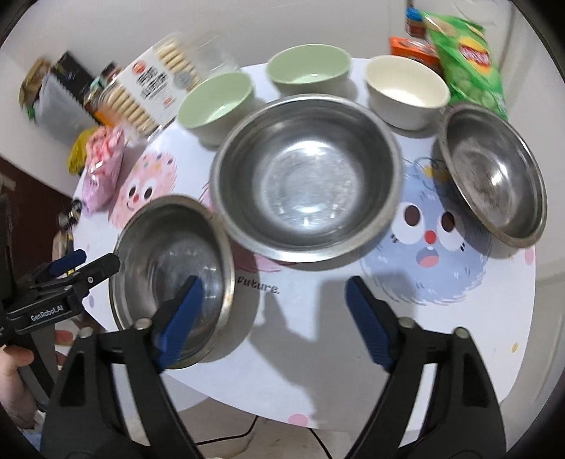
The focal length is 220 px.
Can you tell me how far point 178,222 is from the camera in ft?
0.773

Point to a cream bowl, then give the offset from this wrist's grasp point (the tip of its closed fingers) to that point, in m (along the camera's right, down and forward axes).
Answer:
(406, 92), offset (0.195, -0.227, 0.104)

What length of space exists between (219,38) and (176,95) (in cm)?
14.6

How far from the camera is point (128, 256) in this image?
0.759 ft

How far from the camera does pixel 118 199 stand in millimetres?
337

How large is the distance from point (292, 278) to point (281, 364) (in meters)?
0.091

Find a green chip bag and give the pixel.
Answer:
(466, 60)

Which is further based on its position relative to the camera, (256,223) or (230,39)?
(230,39)

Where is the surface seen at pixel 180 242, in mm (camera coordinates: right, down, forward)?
(-114, 26, 251)

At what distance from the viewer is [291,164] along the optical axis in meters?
0.251

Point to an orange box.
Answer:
(413, 49)

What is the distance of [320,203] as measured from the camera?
0.226 m

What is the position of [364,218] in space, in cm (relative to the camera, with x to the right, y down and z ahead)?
(8.1, -0.3, 18.1)

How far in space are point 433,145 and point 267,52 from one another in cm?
93.9

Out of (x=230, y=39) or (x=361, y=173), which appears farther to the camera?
(x=230, y=39)

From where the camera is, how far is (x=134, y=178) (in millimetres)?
339

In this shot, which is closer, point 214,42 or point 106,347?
point 106,347

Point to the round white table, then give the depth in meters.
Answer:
[318,335], 0.183 meters

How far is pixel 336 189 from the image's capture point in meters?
0.226

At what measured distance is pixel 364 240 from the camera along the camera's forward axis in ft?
0.503

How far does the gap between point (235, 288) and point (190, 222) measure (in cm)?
8.5
